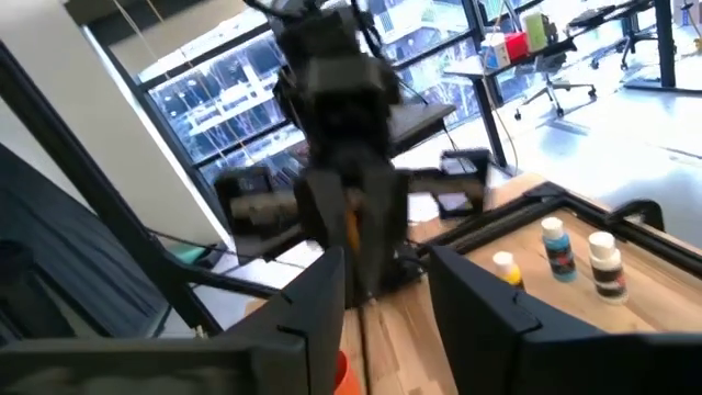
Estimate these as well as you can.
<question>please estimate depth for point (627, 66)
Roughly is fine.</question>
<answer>I'd say 3.2 metres.</answer>
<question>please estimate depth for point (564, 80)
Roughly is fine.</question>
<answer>I'd say 3.3 metres.</answer>
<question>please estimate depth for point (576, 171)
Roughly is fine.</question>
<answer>I'd say 2.3 metres.</answer>
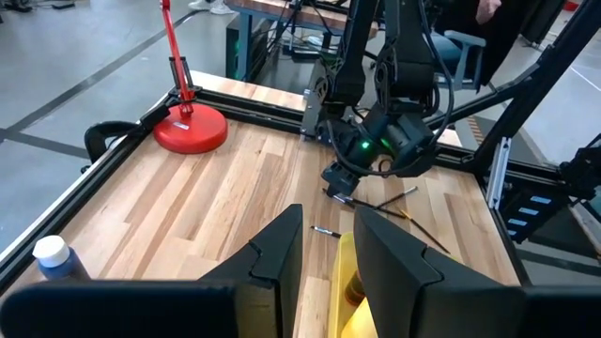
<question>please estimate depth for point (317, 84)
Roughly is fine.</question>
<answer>I'd say 0.7 metres.</answer>
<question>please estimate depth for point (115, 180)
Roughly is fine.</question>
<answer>I'd say 0.5 metres.</answer>
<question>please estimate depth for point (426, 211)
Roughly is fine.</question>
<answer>I'd say 0.6 metres.</answer>
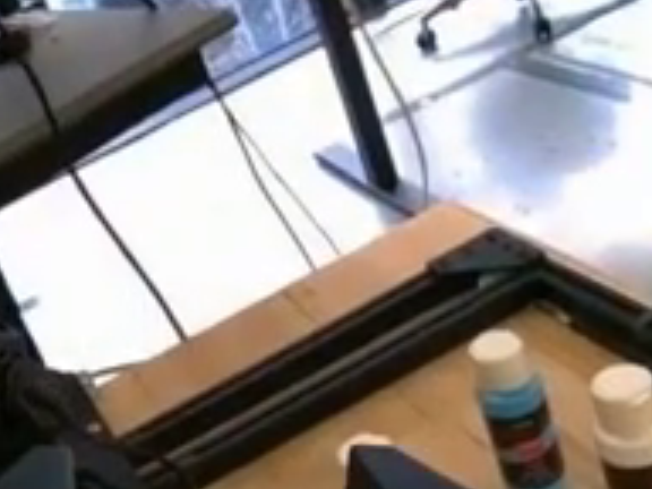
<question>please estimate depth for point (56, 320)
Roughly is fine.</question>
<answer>I'd say 2.8 metres.</answer>
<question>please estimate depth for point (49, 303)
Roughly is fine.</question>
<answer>I'd say 2.9 metres.</answer>
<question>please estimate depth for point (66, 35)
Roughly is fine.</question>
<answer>I'd say 1.3 metres.</answer>
